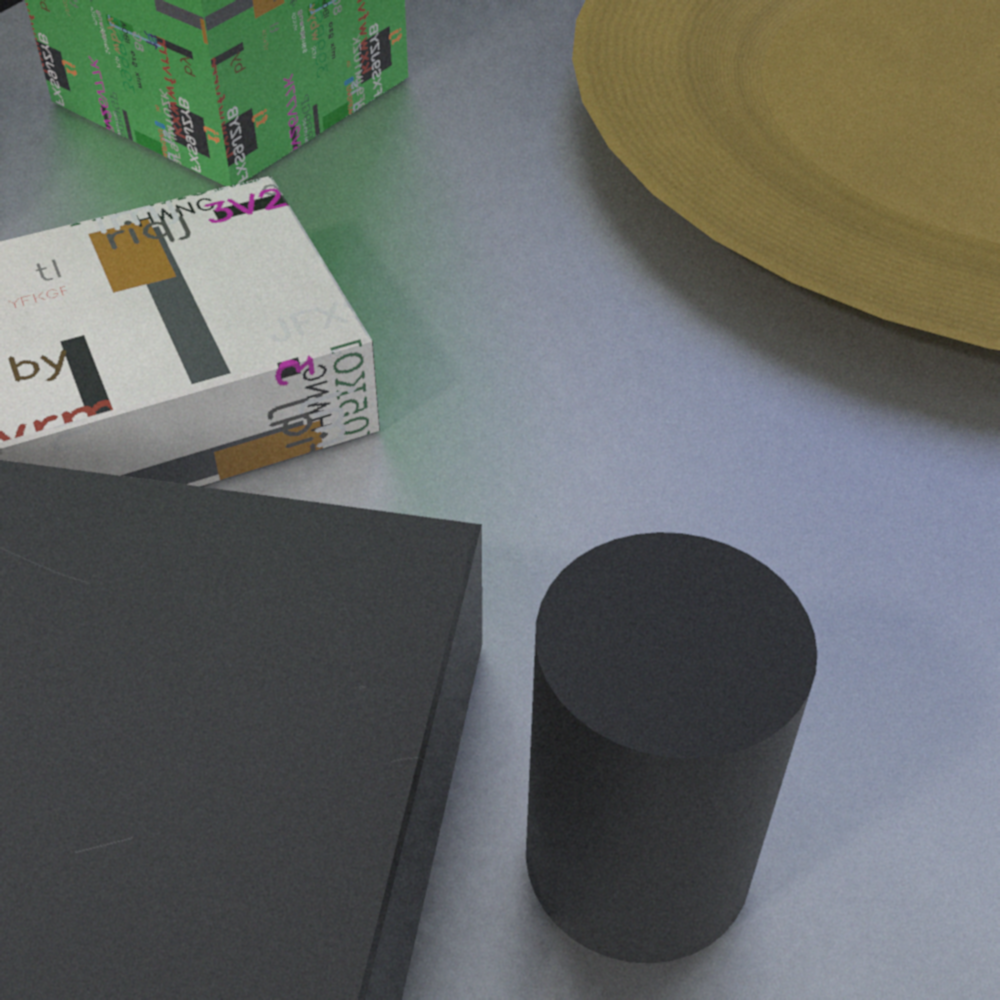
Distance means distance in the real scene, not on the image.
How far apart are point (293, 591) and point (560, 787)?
2.26 inches

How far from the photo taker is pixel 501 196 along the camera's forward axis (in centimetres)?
35.4

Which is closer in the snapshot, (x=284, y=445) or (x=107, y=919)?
(x=107, y=919)

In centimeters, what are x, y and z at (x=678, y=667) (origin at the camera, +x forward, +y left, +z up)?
(17.6, -2.4, -2.2)

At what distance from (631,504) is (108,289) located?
0.393 ft

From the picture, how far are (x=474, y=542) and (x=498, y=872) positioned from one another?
2.16 inches

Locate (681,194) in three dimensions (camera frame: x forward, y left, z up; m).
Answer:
(0.331, -0.045, 0.076)

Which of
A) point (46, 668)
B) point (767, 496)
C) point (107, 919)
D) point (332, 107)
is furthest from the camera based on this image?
point (332, 107)

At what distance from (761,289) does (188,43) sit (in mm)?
154

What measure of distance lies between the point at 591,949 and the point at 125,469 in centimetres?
13.1

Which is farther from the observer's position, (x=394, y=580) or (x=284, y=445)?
(x=284, y=445)

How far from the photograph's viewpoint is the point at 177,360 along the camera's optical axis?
0.267 metres

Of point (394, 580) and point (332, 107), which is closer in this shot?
point (394, 580)

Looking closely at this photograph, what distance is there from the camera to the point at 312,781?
0.629ft

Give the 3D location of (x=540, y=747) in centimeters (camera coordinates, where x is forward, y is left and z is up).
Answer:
(18.8, -0.6, -3.5)

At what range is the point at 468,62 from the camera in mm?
402

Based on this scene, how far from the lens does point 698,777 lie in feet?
0.558

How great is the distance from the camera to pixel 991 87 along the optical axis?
38.6 centimetres

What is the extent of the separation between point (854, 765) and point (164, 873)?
0.121 m

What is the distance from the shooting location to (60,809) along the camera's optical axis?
18.8cm

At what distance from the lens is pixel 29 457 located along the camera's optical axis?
255 mm

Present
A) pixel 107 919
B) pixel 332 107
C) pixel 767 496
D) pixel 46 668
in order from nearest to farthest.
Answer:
pixel 107 919, pixel 46 668, pixel 767 496, pixel 332 107

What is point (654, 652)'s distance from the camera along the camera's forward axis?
0.583ft
